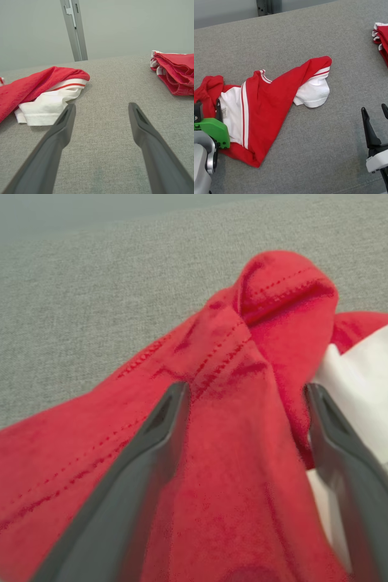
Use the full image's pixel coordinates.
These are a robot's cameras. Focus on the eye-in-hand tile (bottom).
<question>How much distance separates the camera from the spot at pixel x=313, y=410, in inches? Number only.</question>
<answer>3.5</answer>
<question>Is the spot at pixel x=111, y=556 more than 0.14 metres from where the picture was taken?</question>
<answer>No.</answer>
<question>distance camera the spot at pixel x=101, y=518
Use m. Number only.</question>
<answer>0.067</answer>
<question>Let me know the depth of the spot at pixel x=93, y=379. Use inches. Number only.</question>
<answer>5.9</answer>
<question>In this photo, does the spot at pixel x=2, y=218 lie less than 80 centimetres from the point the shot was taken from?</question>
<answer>Yes.</answer>
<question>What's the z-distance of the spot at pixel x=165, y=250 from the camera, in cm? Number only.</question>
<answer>20.6</answer>
